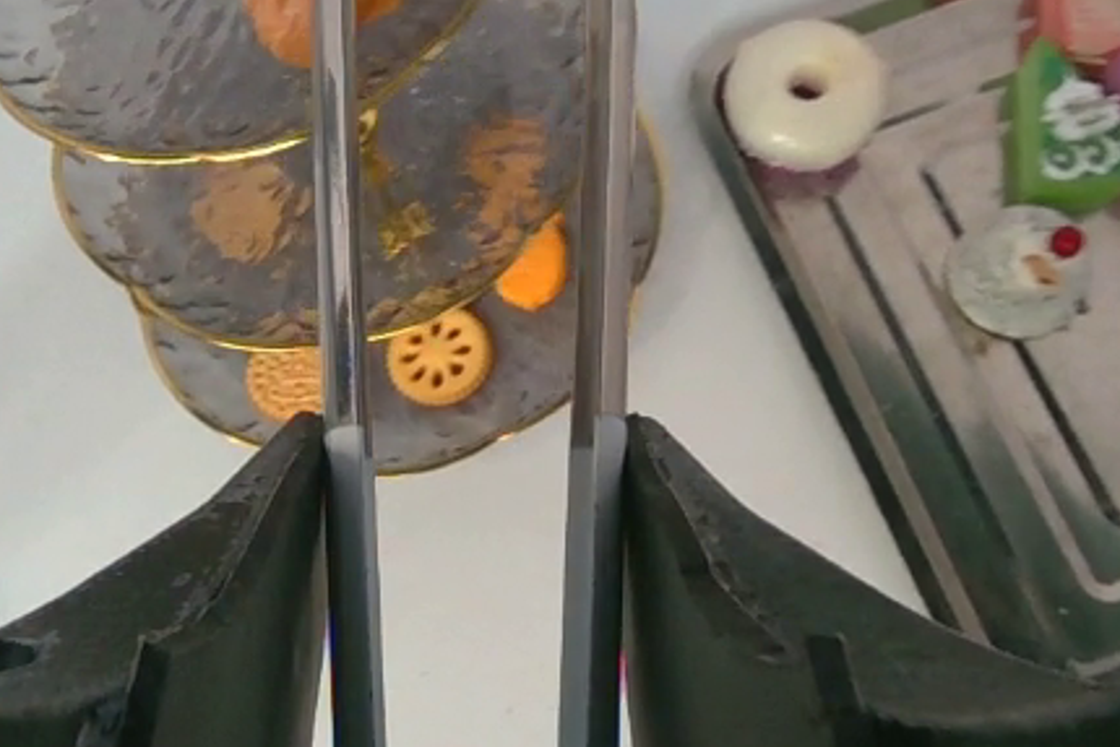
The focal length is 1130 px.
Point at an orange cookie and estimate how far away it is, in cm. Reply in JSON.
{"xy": [438, 352], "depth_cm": 48.8}
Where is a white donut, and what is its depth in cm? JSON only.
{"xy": [808, 74], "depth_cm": 49.5}
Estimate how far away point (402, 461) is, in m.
0.471
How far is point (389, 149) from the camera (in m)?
0.350
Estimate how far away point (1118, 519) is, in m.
0.442
